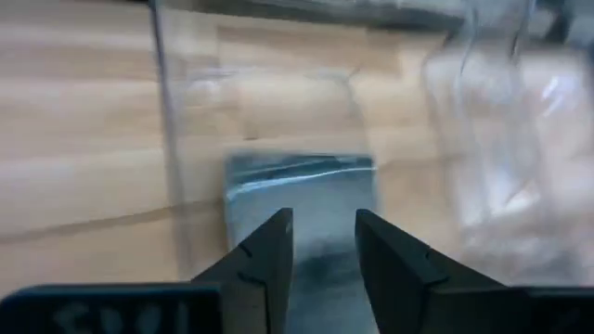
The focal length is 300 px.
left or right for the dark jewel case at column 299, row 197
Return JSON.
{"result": "left"}
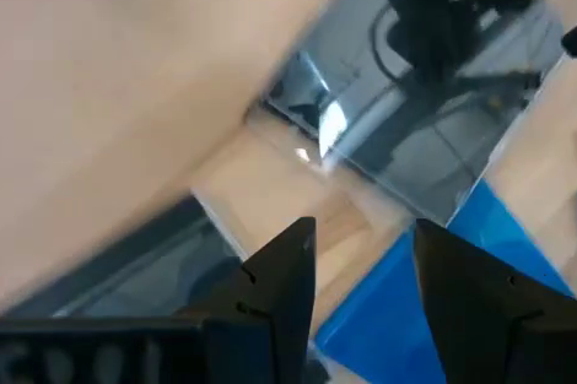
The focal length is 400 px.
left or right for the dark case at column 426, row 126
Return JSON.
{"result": "right"}
